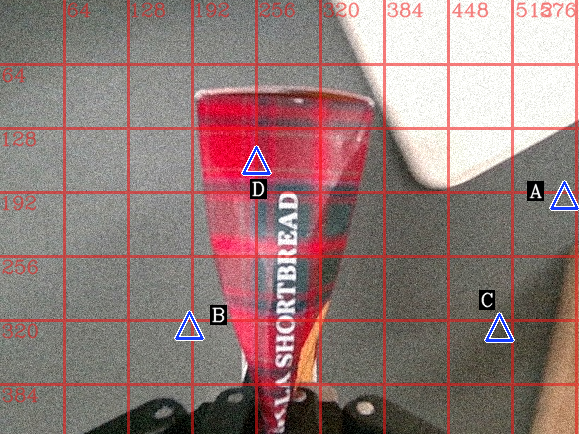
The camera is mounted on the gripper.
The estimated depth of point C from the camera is 40.3 cm.
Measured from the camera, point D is 9.3 cm away.
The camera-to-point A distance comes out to 38.1 cm.
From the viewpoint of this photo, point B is 38.4 cm away.
